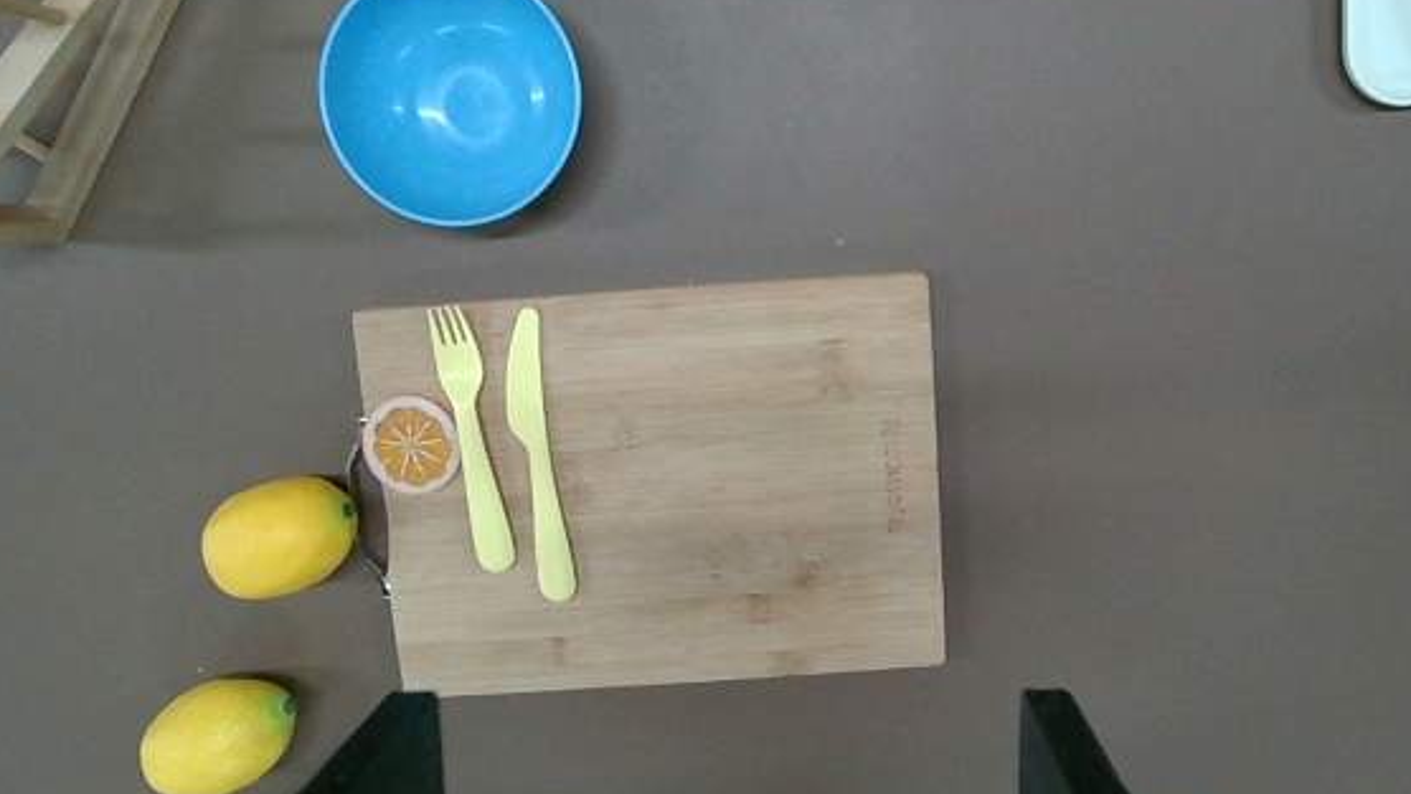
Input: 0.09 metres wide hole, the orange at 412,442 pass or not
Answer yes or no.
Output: Yes
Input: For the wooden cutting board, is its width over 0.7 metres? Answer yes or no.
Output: No
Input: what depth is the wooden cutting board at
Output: Approx. 0.572 metres
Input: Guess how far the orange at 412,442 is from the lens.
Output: Approx. 0.567 metres
